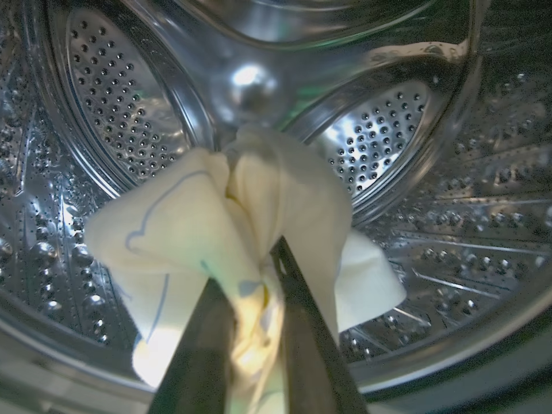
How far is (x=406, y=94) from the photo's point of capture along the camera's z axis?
312mm

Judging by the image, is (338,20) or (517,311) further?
(338,20)

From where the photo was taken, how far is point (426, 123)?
0.309 metres

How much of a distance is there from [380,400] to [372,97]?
0.290 metres

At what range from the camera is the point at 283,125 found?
1.107 ft

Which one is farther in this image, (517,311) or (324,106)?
(324,106)

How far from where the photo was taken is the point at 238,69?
1.013 ft

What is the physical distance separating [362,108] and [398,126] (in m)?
0.045

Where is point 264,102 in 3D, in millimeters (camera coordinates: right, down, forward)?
(-14, -123, 326)

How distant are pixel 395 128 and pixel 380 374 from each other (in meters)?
0.257

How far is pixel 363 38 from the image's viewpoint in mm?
291

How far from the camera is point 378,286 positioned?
150 millimetres

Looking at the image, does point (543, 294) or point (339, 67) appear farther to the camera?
point (339, 67)

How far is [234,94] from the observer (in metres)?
0.321

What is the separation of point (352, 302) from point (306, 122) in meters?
0.244

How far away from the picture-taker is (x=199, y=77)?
312 millimetres

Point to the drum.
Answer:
(122, 104)

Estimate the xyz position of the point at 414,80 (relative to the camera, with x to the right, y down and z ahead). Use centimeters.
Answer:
(14.8, -13.5, 30.3)
